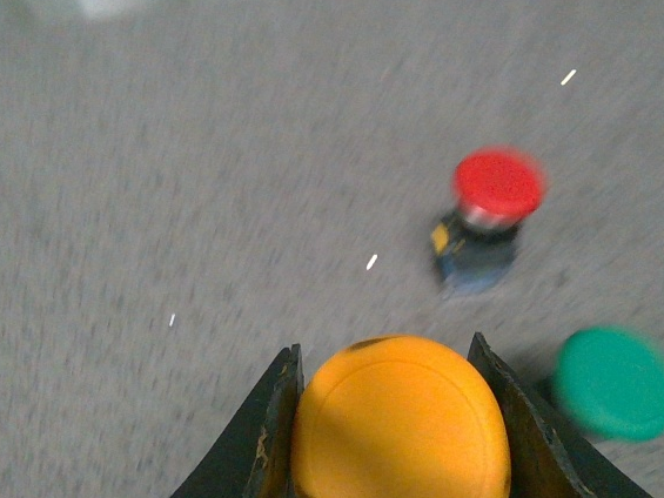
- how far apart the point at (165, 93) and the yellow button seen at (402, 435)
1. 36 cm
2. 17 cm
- 1
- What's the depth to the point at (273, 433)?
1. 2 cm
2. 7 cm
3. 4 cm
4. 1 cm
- 2
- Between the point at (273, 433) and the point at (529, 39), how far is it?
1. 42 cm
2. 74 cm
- 1
